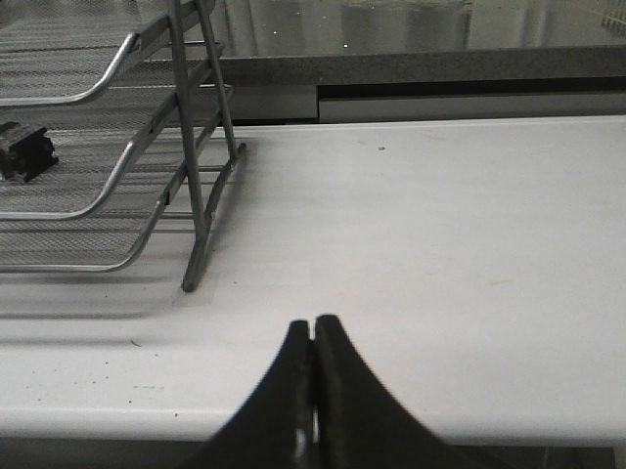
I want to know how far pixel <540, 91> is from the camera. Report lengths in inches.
Somewhere near 25.5 inches.
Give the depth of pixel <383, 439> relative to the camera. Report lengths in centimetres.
About 6.5 centimetres from the camera.
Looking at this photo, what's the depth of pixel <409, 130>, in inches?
Estimated at 25.5 inches.
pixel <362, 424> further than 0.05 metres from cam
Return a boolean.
True
